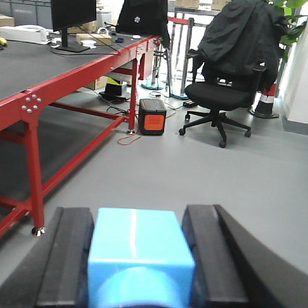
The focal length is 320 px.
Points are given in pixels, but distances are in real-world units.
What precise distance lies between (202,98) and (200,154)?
1.531ft

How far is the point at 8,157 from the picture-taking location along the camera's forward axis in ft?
7.300

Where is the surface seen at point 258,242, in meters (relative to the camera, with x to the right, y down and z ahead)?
(0.029, 0.024, 0.092)

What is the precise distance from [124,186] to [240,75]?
1.491 meters

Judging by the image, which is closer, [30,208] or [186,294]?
[186,294]

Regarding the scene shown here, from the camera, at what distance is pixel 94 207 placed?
186.3 cm

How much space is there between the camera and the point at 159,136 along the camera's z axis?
2.812 metres

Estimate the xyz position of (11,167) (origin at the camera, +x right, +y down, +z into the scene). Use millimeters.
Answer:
(-960, 94, 2125)

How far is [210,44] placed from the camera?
283.4cm

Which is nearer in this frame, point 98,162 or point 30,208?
point 30,208

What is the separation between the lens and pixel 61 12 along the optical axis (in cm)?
180.3

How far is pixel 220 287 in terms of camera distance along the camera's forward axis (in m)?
0.079

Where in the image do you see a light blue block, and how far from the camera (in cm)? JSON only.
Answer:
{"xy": [140, 247], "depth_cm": 8.7}

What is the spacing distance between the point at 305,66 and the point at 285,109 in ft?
1.829

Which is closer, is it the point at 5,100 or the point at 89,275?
the point at 89,275

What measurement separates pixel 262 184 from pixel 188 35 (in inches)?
76.46

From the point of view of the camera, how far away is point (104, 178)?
2137mm

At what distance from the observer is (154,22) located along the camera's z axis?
2739 mm
